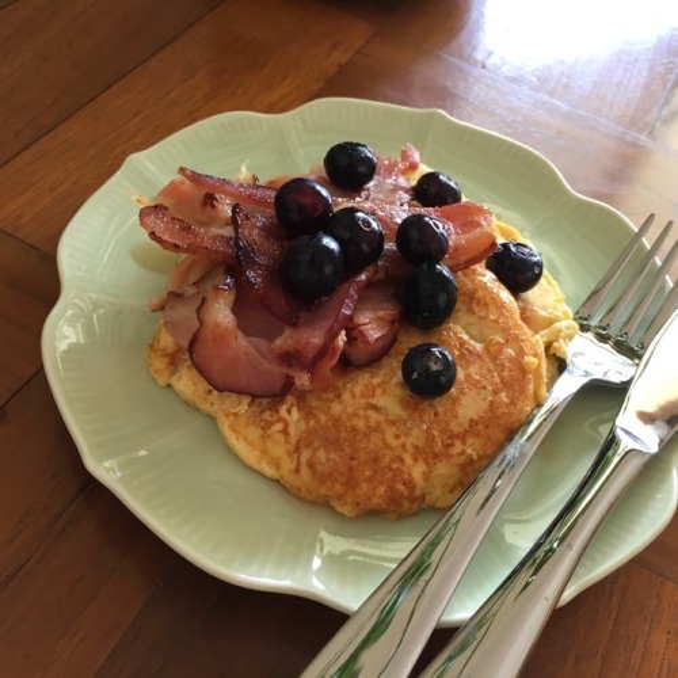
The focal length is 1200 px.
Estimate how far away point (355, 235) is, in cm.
35.3
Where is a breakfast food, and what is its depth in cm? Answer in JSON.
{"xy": [351, 326], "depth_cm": 35.6}
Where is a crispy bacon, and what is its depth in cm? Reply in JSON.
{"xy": [251, 288], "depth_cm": 35.6}
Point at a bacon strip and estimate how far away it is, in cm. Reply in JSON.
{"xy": [263, 265], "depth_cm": 36.0}
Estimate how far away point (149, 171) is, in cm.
42.9
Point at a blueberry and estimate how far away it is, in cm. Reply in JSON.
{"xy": [311, 267], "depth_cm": 34.5}
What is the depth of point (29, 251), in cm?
41.3
